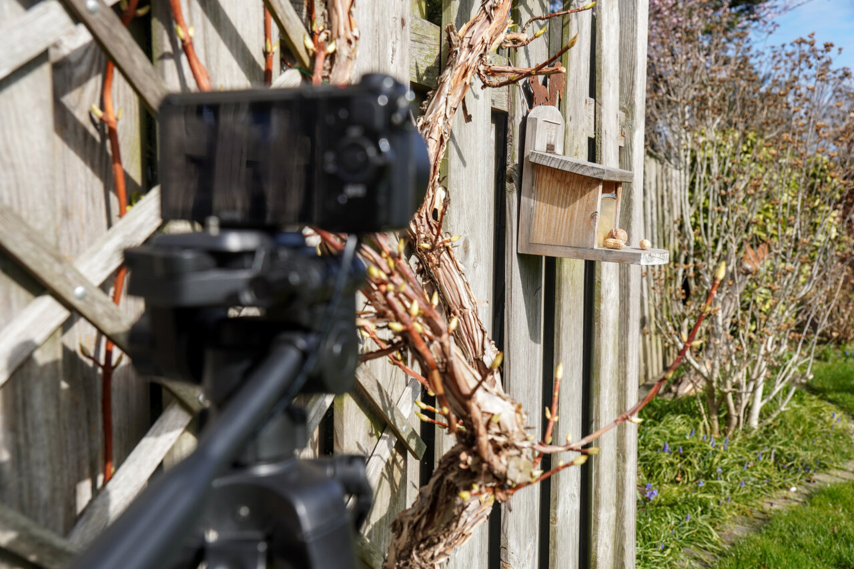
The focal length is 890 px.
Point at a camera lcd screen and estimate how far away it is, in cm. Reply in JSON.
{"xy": [237, 159], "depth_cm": 39.0}
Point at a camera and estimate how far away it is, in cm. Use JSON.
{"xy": [295, 157], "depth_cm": 38.6}
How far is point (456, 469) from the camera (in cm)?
55.5
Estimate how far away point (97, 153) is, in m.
0.502
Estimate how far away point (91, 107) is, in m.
0.496
